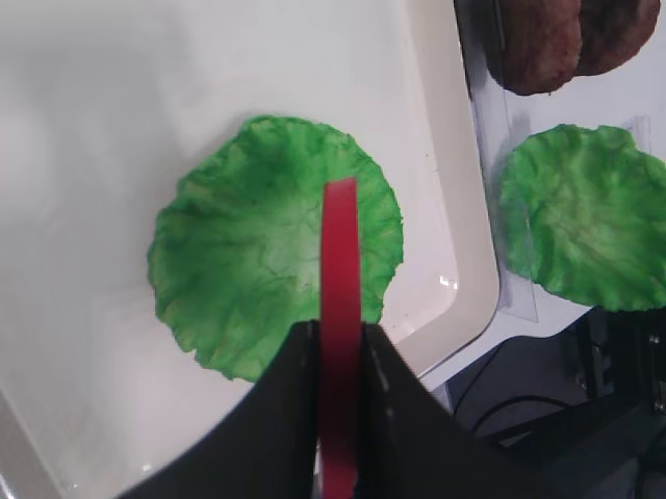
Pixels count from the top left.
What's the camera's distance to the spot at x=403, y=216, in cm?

The spot at x=403, y=216 lies at roughly 28.5 centimeters from the camera.

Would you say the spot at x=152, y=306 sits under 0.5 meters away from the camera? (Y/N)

Y

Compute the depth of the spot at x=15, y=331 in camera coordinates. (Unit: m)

The distance from the camera to the spot at x=15, y=331 is 0.195 meters.

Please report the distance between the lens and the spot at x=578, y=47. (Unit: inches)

The spot at x=578, y=47 sits 8.6 inches from the camera.

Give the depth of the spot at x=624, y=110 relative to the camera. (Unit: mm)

From where the picture was taken, the spot at x=624, y=110 is about 378 millimeters away.

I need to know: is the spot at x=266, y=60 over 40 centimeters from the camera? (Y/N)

N

